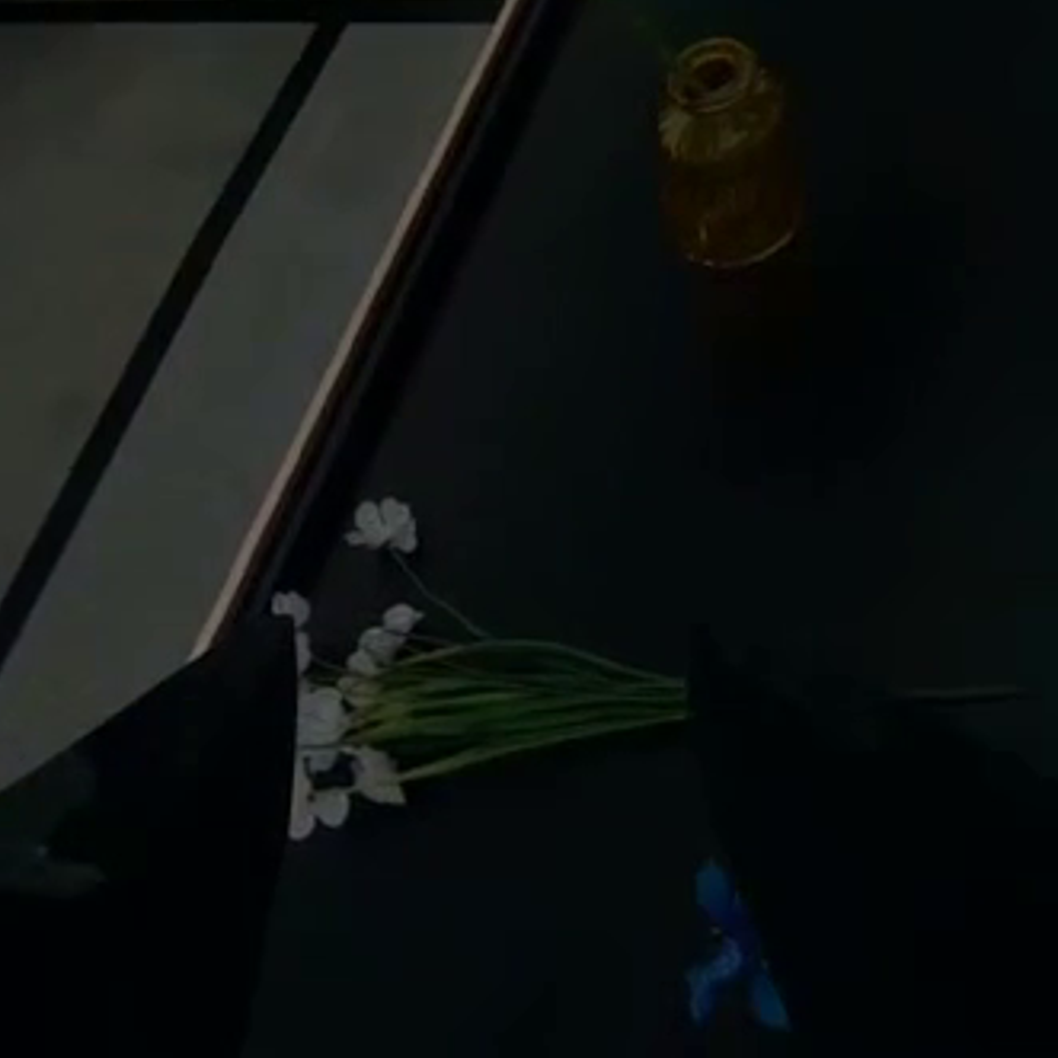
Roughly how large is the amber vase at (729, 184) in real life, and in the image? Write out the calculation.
True size ≈ 10.2 cm
Edge pixels: (711, 39), (740, 267)
Size in pixels = √((740 - 711)² + (267 - 39)²) = 230 px
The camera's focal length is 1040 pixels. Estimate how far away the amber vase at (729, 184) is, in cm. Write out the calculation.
Distance from the camera = focal length · true size / size in pixels = 1040 · 10.2 / 230 = 46.1 cm
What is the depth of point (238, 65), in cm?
211.0
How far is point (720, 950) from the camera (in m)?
0.36
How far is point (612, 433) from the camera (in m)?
0.47
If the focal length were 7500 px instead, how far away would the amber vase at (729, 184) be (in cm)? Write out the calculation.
Distance from the camera = focal length · true size / size in pixels = 7500 · 10.2 / 230 = 332.6 cm
